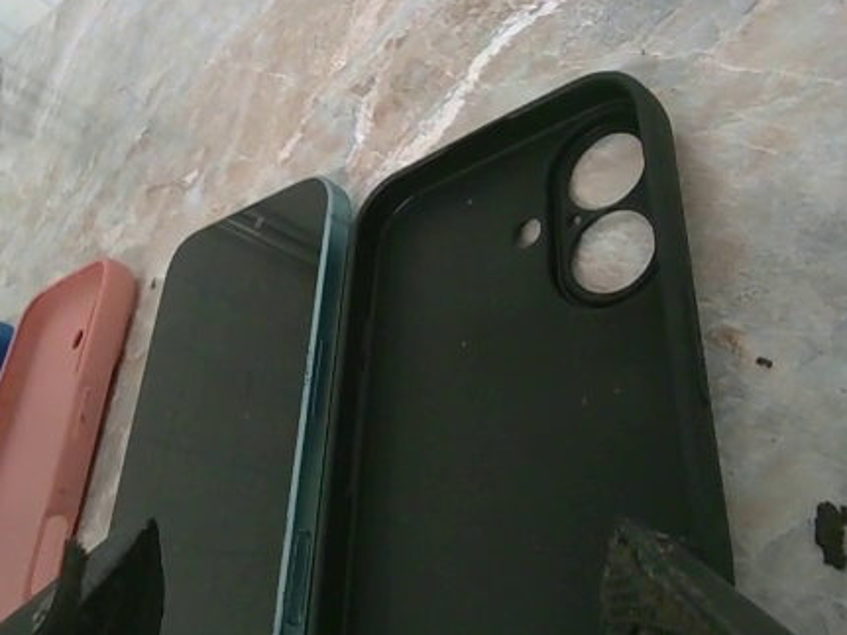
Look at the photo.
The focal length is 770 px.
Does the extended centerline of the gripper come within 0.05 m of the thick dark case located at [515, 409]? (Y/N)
Y
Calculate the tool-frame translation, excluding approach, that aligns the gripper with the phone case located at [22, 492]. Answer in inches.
left by 4.5 / down by 3.8
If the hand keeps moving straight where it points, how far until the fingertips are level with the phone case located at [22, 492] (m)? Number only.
0.118
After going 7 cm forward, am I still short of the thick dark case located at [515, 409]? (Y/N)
N
